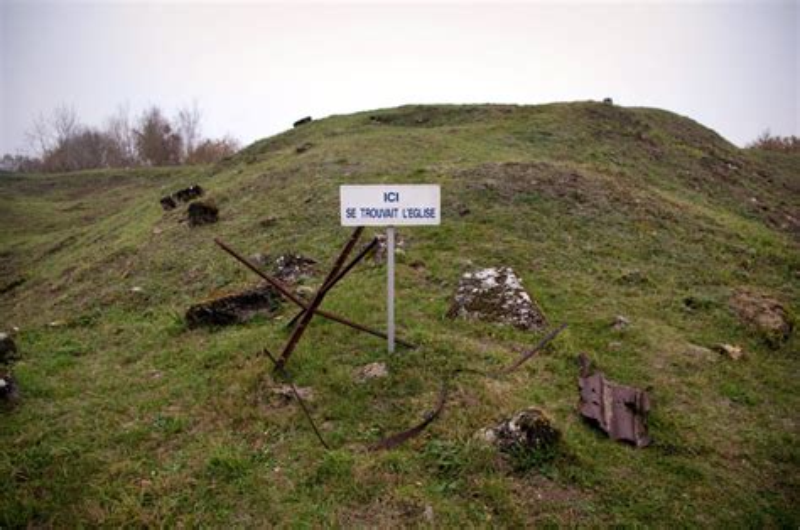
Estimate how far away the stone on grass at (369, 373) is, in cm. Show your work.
Opposite edges: (355, 375), (387, 368)
True span ~ 38.3 cm
Span in pixels = sqrt((387 - 355)**2 + (375 - 368)**2) = 33 px
Focal length ~ 480 px
Distance from the camera = focal length * true span / span in pixels = 480 * 38.3 / 33 = 557.1 cm
